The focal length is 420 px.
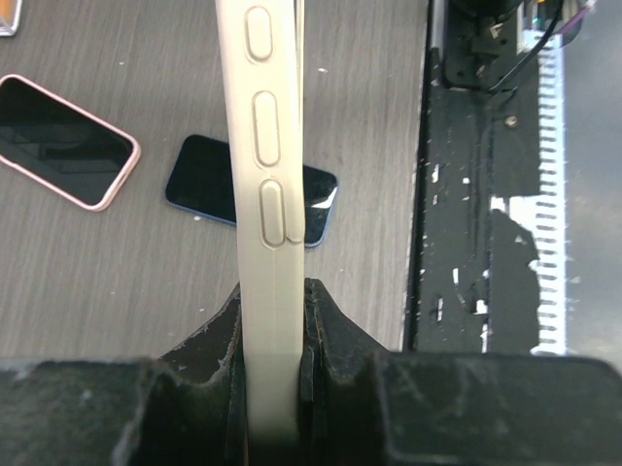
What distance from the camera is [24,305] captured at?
0.346 m

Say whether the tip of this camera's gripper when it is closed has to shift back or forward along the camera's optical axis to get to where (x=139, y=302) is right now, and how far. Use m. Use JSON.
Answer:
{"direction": "forward", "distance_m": 0.204}

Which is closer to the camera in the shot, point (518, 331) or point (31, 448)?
point (31, 448)

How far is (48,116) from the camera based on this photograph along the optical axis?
0.370 meters

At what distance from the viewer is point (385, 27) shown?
0.422m

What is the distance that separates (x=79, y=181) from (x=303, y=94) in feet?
0.721

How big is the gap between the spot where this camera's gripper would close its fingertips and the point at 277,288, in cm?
7.2

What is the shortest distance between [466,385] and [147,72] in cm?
43.4

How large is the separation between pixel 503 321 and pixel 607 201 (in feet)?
0.501

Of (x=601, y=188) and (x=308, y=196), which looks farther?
(x=601, y=188)

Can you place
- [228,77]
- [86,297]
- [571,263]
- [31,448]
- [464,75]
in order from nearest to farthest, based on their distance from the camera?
[31,448]
[228,77]
[86,297]
[571,263]
[464,75]

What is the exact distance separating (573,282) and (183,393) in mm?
415

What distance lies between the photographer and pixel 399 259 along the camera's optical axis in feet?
1.235

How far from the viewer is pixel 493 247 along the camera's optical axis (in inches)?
14.95

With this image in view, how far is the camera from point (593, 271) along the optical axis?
15.02 inches

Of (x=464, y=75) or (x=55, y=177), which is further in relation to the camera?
(x=464, y=75)

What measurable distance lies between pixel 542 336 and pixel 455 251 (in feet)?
0.331

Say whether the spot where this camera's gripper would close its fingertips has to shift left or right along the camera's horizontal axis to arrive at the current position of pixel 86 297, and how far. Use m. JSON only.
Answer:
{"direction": "left", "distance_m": 0.182}

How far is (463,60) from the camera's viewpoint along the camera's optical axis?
1.345 ft

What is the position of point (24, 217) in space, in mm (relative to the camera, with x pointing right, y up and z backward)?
(-256, 13, -360)

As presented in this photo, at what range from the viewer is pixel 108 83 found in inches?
15.40

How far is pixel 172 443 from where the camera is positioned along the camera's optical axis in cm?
4.2

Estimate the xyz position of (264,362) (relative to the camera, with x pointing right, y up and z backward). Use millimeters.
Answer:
(-9, -25, -81)

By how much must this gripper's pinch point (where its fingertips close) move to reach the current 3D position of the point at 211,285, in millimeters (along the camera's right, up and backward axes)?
(-76, -27, -211)

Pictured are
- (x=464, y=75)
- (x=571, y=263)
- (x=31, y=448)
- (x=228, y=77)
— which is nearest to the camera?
(x=31, y=448)

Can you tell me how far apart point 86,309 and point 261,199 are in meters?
0.340

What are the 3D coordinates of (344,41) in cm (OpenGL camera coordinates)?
(3.2, 19.0, -41.6)
